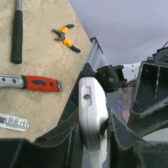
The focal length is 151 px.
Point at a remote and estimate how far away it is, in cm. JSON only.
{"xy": [93, 105], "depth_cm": 10.7}
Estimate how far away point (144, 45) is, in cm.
74.3
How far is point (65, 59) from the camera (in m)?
0.487
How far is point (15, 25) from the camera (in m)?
0.326
